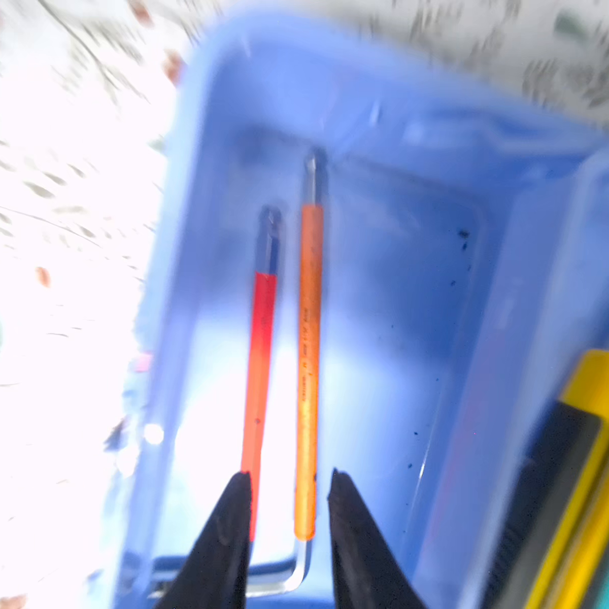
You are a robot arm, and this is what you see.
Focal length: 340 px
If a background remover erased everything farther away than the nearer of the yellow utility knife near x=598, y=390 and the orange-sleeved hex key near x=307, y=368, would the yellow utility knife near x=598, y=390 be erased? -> no
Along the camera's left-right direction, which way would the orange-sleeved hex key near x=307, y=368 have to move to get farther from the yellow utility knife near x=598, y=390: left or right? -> left
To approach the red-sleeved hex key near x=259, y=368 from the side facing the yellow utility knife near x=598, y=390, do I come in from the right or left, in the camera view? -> right
